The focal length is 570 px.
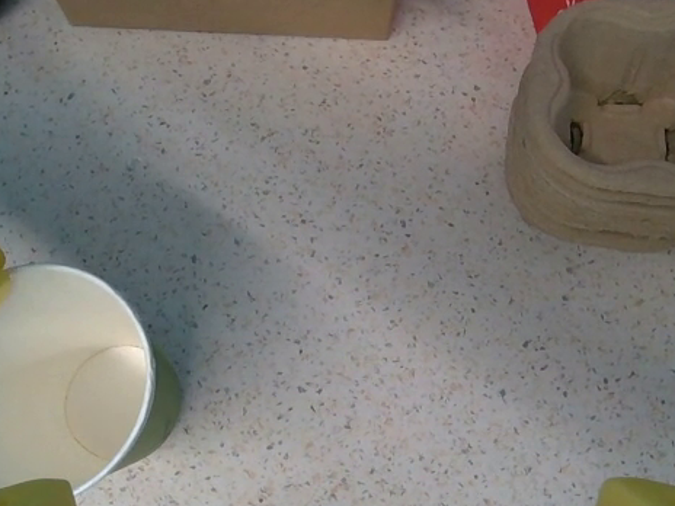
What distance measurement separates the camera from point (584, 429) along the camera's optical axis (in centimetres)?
30.6

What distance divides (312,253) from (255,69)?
130mm

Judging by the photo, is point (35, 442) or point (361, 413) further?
point (361, 413)

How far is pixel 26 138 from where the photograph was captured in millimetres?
350

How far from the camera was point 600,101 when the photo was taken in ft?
0.993

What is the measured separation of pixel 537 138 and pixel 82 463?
0.267m

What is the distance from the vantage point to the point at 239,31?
1.233 feet

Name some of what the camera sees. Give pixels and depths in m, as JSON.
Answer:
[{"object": "pulp cup carrier", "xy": [645, 130], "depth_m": 0.302}]

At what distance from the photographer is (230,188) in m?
0.344

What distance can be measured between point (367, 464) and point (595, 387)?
13.4 cm

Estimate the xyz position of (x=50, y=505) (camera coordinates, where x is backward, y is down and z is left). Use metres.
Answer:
(-0.082, 0.038, 0.043)

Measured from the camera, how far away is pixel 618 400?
0.312 m

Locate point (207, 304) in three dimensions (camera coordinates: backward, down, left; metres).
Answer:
(-0.320, 0.030, 0.074)

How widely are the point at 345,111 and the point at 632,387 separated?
0.234 meters

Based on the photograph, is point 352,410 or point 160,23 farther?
point 160,23

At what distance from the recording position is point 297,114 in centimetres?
36.2

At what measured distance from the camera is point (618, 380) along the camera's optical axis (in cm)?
31.5

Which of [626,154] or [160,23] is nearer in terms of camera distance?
[626,154]
